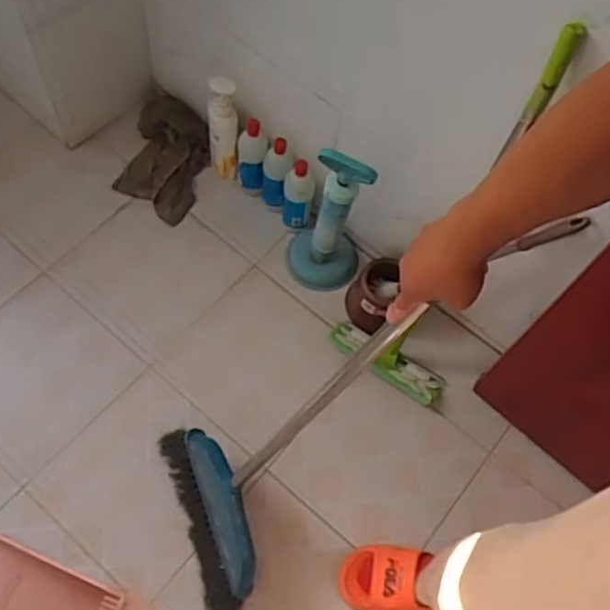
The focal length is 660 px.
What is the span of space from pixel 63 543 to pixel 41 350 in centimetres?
39.0

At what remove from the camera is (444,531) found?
1240 millimetres

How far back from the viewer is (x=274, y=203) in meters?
1.487

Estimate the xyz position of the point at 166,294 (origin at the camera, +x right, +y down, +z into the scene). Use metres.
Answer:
(-0.295, -0.023, 1.415)

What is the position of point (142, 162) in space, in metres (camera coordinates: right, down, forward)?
(-0.392, -0.346, 1.601)

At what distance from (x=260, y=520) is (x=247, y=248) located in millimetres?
617

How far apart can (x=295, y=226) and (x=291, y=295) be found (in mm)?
156

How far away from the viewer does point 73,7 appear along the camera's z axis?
1444 mm

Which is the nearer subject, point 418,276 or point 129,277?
point 418,276

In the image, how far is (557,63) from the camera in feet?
2.653

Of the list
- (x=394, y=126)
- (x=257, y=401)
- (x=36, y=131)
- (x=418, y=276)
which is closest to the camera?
(x=418, y=276)

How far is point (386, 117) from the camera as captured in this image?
1156 millimetres

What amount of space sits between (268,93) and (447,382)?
705mm

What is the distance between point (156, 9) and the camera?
1.468 m

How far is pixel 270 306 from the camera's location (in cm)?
144.4

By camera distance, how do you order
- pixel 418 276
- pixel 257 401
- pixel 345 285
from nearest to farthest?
pixel 418 276 → pixel 257 401 → pixel 345 285

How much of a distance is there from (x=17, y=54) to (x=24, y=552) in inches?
44.43

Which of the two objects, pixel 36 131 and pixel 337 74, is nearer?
pixel 337 74

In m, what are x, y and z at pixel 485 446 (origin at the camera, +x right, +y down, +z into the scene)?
(0.356, 0.280, 1.306)

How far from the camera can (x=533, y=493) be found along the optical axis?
1257 mm

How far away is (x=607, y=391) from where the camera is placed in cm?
101.8

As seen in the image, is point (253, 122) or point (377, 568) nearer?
point (377, 568)

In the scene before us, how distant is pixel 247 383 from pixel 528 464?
57.4 centimetres
